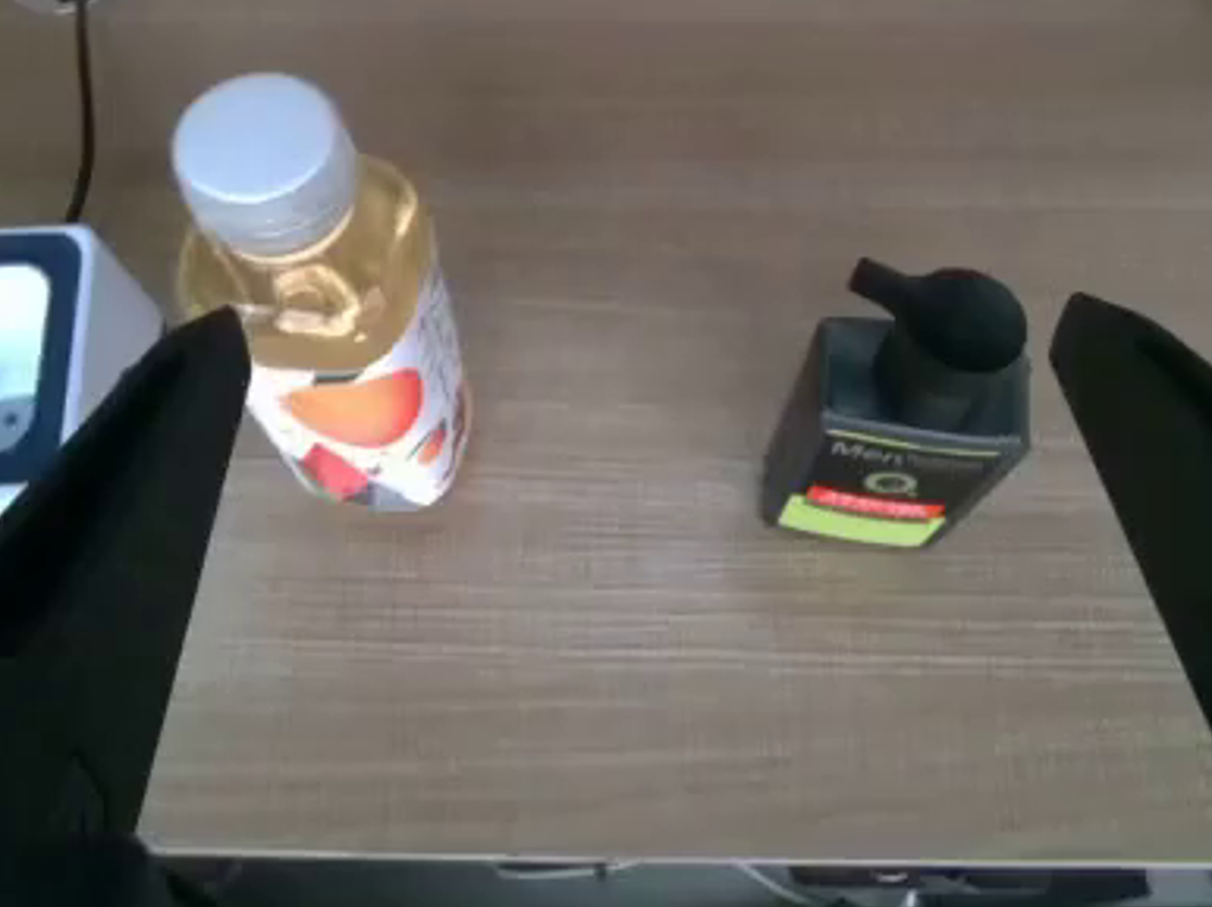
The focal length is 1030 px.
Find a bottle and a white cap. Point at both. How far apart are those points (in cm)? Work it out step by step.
Bottle: pixel (306, 252), depth ≈ 24.9 cm
White cap: pixel (265, 158), depth ≈ 23.2 cm
Gap across the image ≈ 2.0 cm
Depth gap = 24.9 - 23.2 = 1.7 cm
Total distance = √(gap across the image² + depth gap²) = √(2.0² + 1.7²) = 2.6 cm
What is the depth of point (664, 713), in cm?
35.8
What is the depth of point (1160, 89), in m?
0.475
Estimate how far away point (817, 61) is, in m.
0.478
